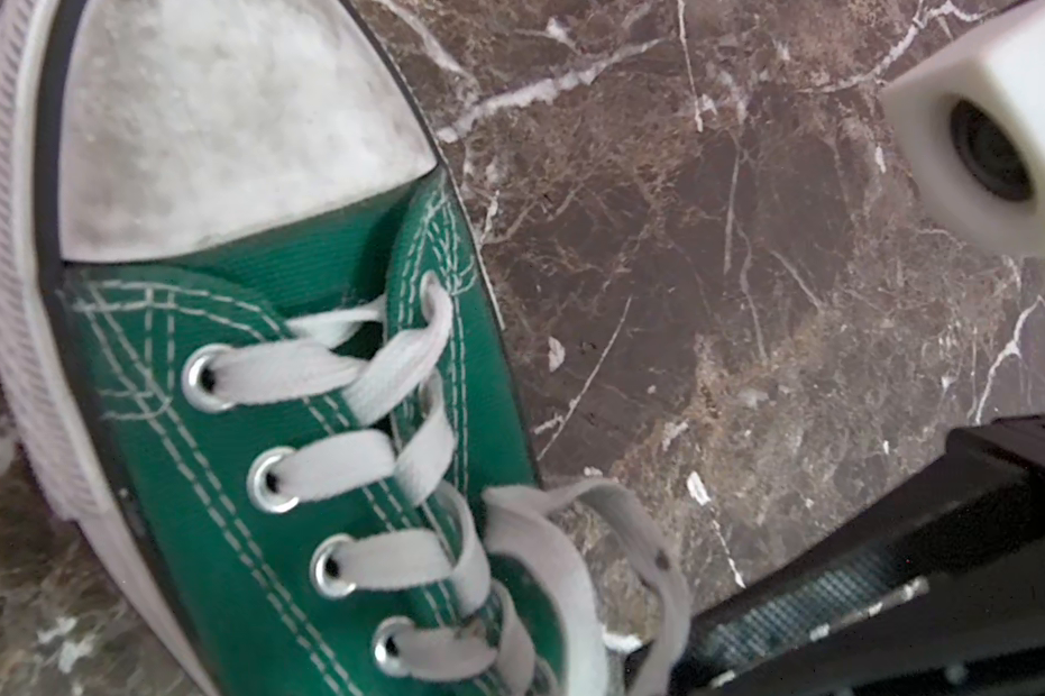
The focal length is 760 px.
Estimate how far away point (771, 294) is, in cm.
27.3
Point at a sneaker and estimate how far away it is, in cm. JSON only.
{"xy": [248, 351], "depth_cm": 11.4}
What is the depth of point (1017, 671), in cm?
10.4
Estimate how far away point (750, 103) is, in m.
0.281
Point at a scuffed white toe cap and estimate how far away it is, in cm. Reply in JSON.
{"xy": [234, 122], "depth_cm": 11.8}
